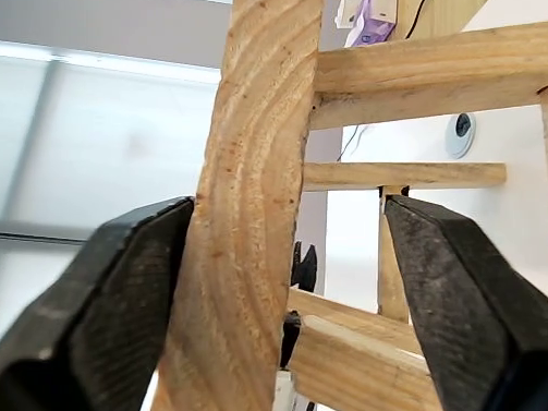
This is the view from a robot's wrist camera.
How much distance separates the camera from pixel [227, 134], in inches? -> 3.5 inches
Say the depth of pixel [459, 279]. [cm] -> 6.2 centimetres
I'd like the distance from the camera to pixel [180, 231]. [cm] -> 8.5 centimetres
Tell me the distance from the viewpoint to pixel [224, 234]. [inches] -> 3.4 inches
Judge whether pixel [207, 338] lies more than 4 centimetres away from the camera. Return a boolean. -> true
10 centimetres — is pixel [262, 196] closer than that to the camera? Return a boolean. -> true
